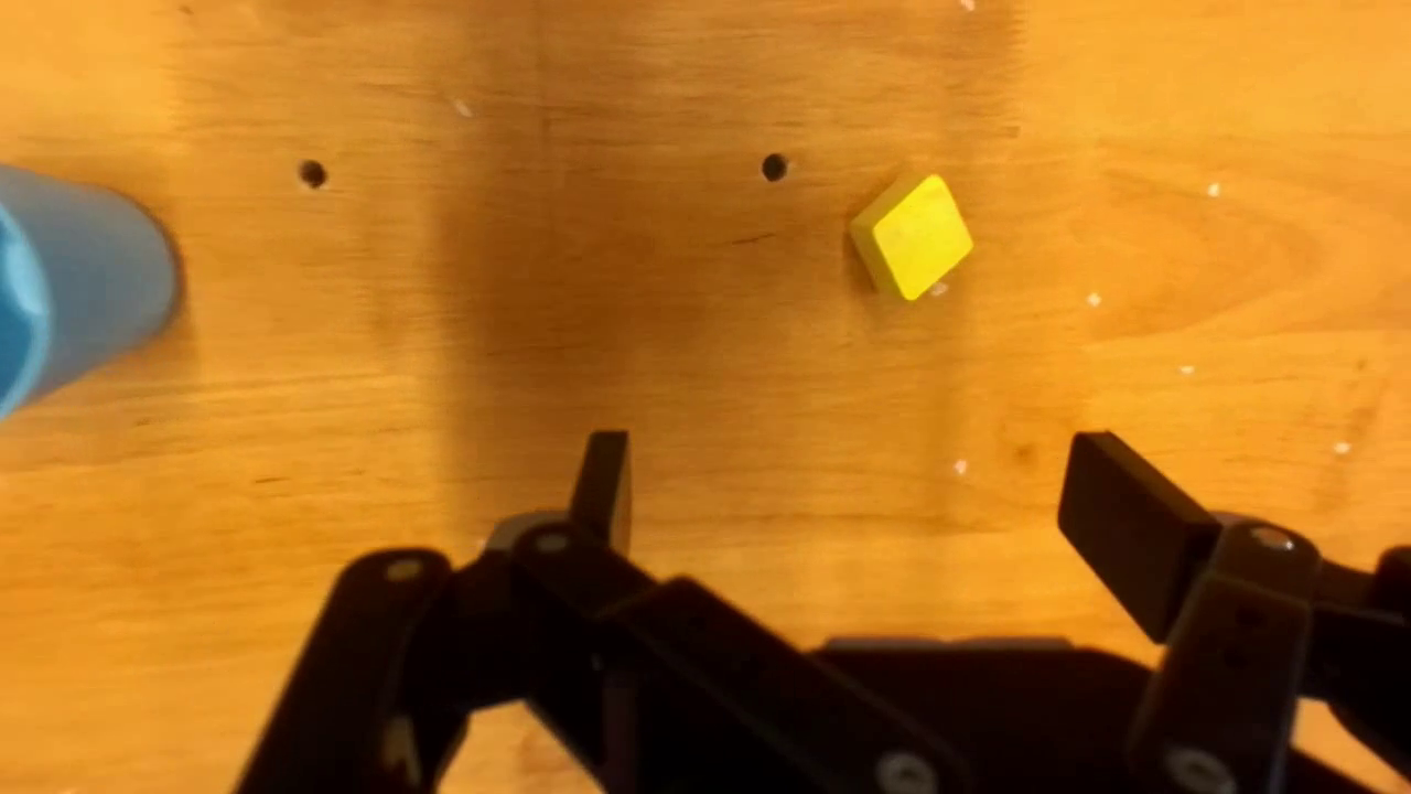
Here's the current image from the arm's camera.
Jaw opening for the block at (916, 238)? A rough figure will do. Just about 4 centimeters.
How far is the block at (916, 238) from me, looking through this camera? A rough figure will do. The camera is 27 centimeters from the block at (916, 238).
